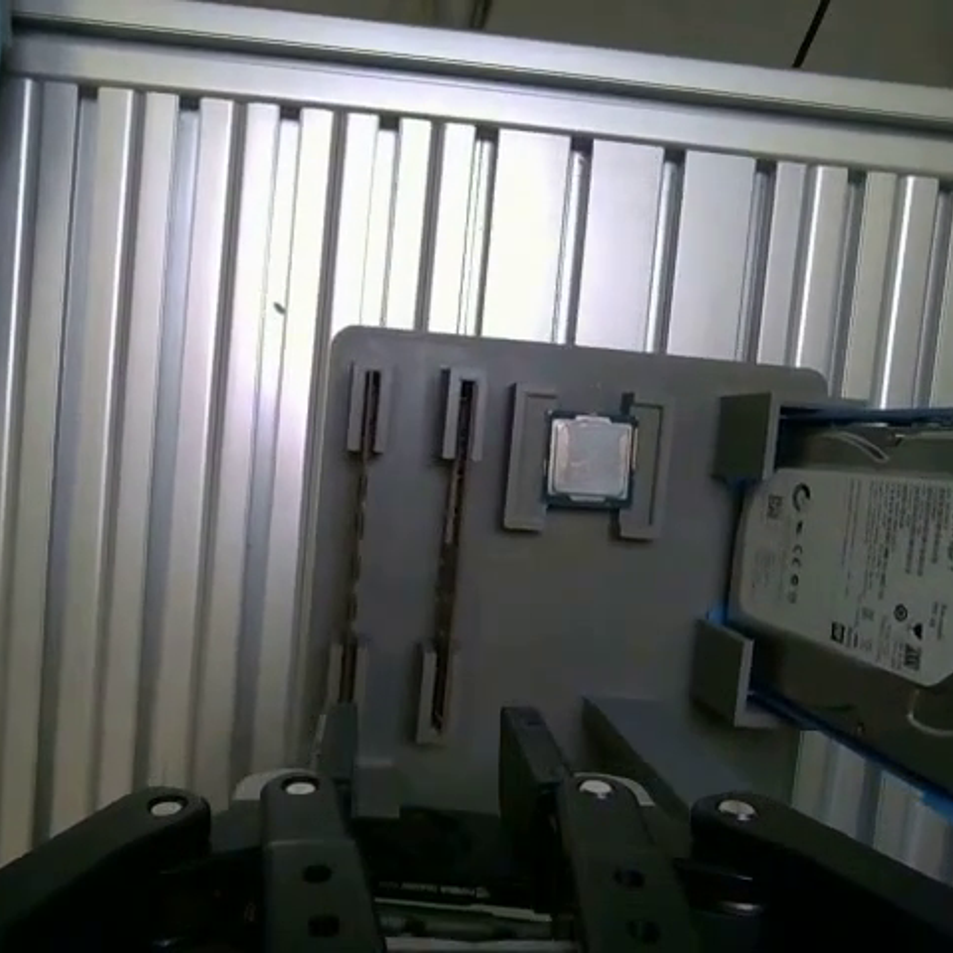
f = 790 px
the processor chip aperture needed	3.3 cm
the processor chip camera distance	30.7 cm
